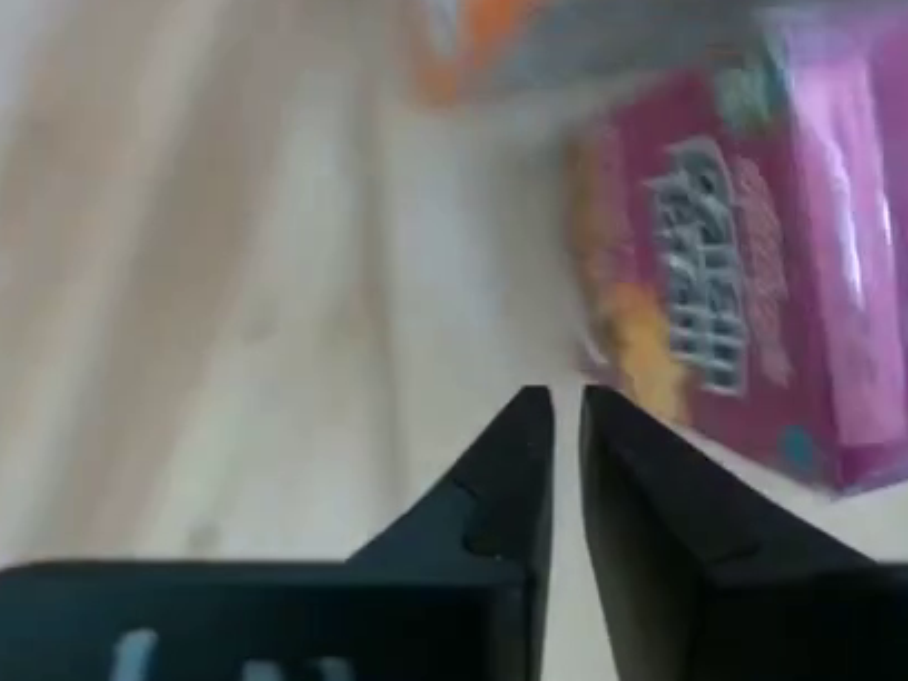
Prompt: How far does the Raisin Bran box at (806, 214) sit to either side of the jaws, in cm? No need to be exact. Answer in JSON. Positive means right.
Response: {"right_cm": 4}

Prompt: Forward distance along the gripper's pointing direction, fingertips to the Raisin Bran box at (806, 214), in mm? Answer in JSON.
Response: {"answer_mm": 11}

